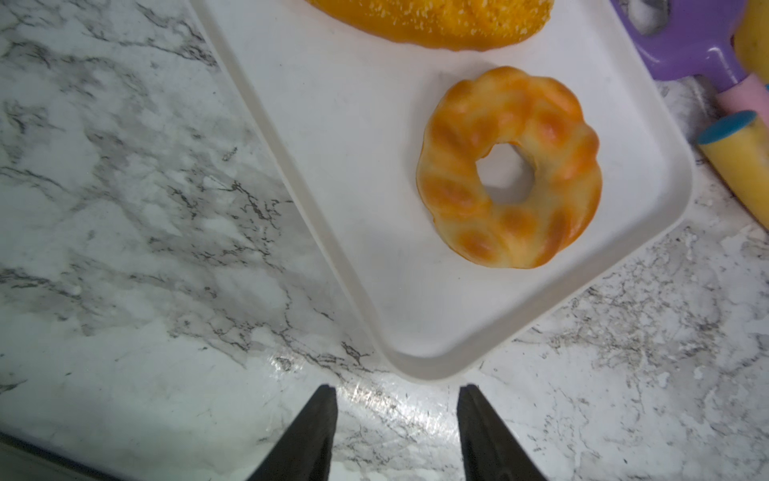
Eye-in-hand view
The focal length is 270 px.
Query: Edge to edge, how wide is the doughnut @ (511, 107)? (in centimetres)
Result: 10.1 cm.
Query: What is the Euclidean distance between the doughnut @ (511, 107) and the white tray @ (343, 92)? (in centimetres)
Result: 9.5 cm.
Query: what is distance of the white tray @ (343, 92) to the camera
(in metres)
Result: 0.157 m.
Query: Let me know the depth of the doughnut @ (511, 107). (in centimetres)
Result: 14.5 cm.
